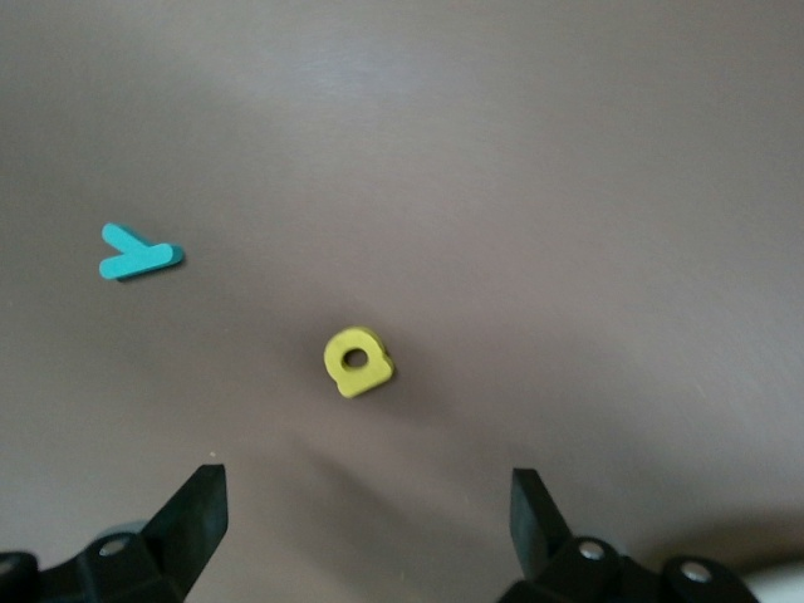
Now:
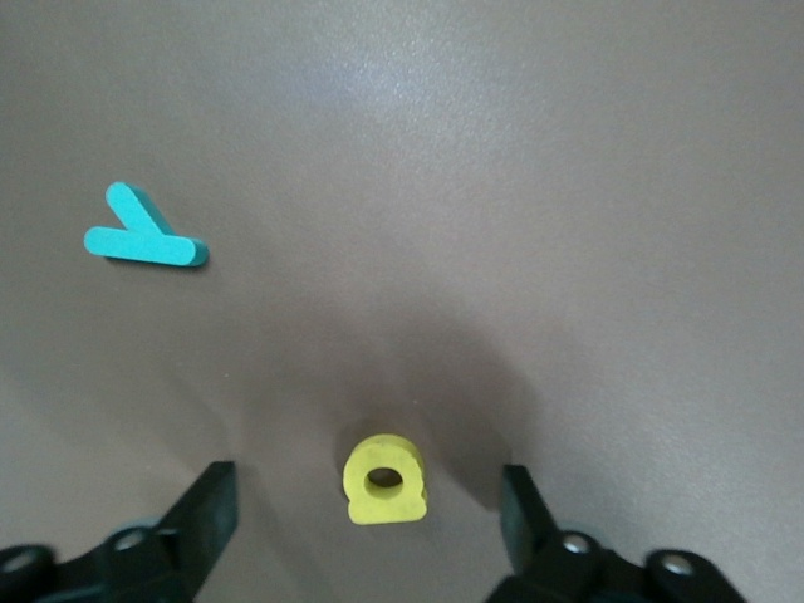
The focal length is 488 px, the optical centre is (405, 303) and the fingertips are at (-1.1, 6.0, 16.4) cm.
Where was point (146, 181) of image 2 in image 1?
[125, 217]
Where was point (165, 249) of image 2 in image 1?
[152, 257]
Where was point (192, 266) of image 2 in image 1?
[175, 264]
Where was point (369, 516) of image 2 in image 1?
[354, 388]
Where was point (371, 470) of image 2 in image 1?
[344, 353]
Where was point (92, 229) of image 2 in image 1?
[102, 262]
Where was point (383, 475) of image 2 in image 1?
[356, 358]
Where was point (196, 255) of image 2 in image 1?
[174, 253]
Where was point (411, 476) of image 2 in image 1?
[371, 348]
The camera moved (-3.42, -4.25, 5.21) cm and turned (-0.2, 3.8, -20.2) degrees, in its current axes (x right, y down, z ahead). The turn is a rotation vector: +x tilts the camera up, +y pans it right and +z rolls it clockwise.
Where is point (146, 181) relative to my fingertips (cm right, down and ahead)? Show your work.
In image 1: (125, 217)
Lens distortion: small
Corrected for the turn = (125, 217) rotated by (0.2, -3.8, 20.2) degrees = (131, 111)
Disparity in y = 111 - 181 = -70 px
Pixels from centre = 111 - 303 = -192 px
Depth = (focal length * move down - pixels from centre * move ahead) / disparity = (488 * (-4.25) - (-192) * 5.21) / (-70) = (-2074 - (-1000.32)) / (-70) = -1073.68 / (-70) = 15.3 cm
Right of the camera = (x - centre x) * depth / focal length = (146 - 405) * 15.3 / 488 = -8.1 cm
Down from the camera = (y - centre y) * depth / focal length = (181 - 303) * 15.3 / 488 = -3.8 cm
Offset = (right, down, depth) - fingertips = (-8.1, -3.8, 15.3) - (-1.1, 6.0, 16.4) = (-7.0, -9.8, -1.1) cm
If I closed now, would that point be between the fingertips? no
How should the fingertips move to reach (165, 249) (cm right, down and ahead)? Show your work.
In image 1: (152, 257)
Lens distortion: small
Corrected for the turn = (152, 257) rotated by (0.2, -3.8, 20.2) degrees = (143, 160)
Disparity in y = 160 - 249 = -89 px
Pixels from centre = 160 - 303 = -143 px
Depth = (focal length * move down - pixels from centre * move ahead) / disparity = (488 * (-4.25) - (-143) * 5.21) / (-89) = (-2074 - (-745.03)) / (-89) = -1328.97 / (-89) = 14.9 cm
Right of the camera = (x - centre x) * depth / focal length = (165 - 405) * 14.9 / 488 = -7.3 cm
Down from the camera = (y - centre y) * depth / focal length = (249 - 303) * 14.9 / 488 = -1.6 cm
Offset = (right, down, depth) - fingertips = (-7.3, -1.6, 14.9) - (-1.1, 6.0, 16.4) = (-6.2, -7.6, -1.5) cm
If I closed now, would that point be between the fingertips? no
